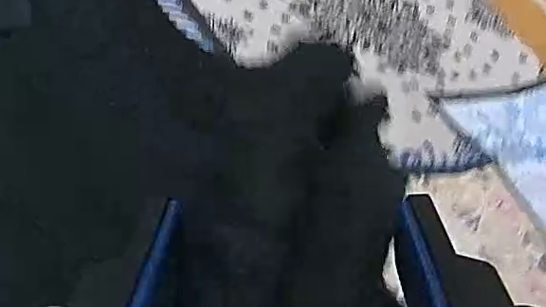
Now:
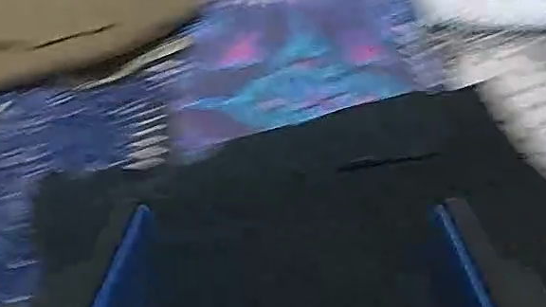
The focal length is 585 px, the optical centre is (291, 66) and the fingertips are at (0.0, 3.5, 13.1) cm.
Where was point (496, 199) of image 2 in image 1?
[105, 65]
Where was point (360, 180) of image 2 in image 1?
out of view
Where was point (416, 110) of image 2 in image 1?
out of view
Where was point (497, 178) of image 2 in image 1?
[98, 42]
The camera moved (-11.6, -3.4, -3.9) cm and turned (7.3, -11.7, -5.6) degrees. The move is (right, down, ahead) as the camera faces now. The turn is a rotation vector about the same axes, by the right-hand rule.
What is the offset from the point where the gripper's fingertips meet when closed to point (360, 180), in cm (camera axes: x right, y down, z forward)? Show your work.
Same point in image 1: out of view, so can't triangulate
Estimated depth ≈ 23.7 cm
Right of the camera = (x - centre x) * depth / focal length = (360 - 291) * 23.7 / 585 = 2.8 cm
Down from the camera = (y - centre y) * depth / focal length = (180 - 66) * 23.7 / 585 = 4.6 cm
Offset = (right, down, depth) - fingertips = (2.8, 4.6, 23.7) - (0.0, 3.5, 13.1) = (2.8, 1.1, 10.6) cm
Between the fingers? no
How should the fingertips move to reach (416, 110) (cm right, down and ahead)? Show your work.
Same point in image 1: out of view, so can't triangulate
Estimated depth ≈ 27.6 cm
Right of the camera = (x - centre x) * depth / focal length = (416 - 291) * 27.6 / 585 = 5.9 cm
Down from the camera = (y - centre y) * depth / focal length = (110 - 66) * 27.6 / 585 = 2.1 cm
Offset = (right, down, depth) - fingertips = (5.9, 2.1, 27.6) - (0.0, 3.5, 13.1) = (5.9, -1.4, 14.5) cm
Between the fingers? no
